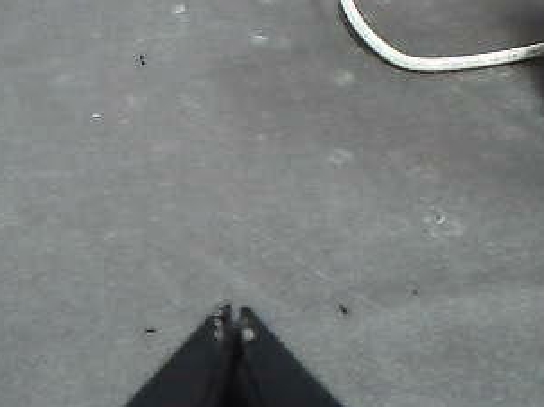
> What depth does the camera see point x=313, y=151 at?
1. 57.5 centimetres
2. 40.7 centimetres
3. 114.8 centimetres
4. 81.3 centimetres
2. 40.7 centimetres
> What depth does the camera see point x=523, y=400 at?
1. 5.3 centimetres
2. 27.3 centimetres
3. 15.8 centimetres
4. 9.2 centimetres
2. 27.3 centimetres
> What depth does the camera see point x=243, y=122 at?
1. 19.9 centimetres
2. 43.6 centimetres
2. 43.6 centimetres
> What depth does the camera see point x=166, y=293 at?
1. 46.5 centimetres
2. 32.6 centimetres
2. 32.6 centimetres
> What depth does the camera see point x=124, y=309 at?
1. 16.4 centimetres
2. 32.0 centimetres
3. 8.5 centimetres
2. 32.0 centimetres
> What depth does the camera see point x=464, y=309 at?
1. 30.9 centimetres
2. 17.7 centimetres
1. 30.9 centimetres
